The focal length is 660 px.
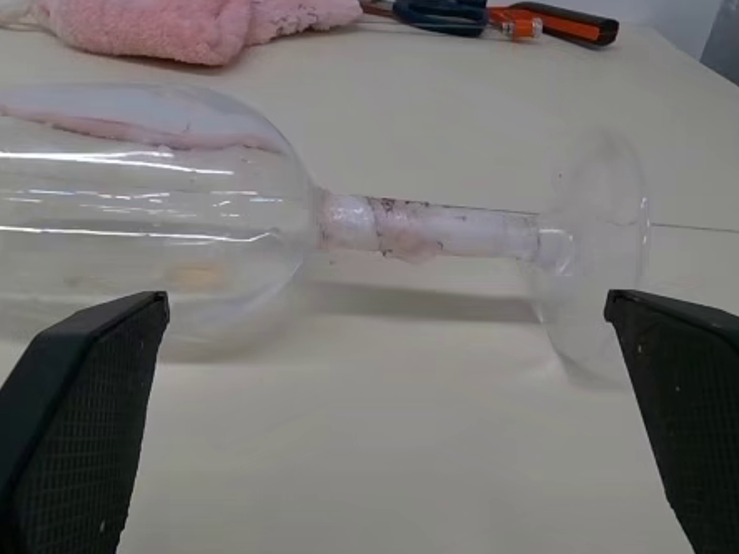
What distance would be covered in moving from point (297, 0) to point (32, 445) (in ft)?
1.580

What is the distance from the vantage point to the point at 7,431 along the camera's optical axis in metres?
0.060

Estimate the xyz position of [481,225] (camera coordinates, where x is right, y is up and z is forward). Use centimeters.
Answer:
(3.5, 1.6, 21.0)

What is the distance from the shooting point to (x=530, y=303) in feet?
0.766

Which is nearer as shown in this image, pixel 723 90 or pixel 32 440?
pixel 32 440

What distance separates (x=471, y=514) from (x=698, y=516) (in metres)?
0.082

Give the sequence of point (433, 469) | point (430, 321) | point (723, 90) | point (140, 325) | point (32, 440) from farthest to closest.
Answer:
point (723, 90), point (430, 321), point (433, 469), point (140, 325), point (32, 440)

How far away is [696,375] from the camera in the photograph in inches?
3.31

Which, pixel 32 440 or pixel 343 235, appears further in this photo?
pixel 343 235

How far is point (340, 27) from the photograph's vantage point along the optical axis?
529 mm

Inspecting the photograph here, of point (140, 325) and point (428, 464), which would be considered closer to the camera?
point (140, 325)

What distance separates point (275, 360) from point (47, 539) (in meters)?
0.131

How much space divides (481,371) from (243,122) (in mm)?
104

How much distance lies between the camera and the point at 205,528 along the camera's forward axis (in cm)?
13.9

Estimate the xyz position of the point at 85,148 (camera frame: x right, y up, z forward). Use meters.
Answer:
(-0.081, 0.037, 0.181)

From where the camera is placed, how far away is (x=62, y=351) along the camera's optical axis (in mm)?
71

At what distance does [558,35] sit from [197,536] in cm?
57.3

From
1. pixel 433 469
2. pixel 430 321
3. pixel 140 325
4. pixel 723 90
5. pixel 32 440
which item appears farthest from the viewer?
pixel 723 90

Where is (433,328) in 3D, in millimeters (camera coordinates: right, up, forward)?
(20, -17, 216)

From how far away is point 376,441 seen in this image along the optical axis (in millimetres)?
174

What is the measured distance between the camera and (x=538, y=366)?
20.9 centimetres

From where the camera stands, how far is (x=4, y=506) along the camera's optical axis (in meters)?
0.054

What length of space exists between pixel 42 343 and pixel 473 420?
13.6 cm
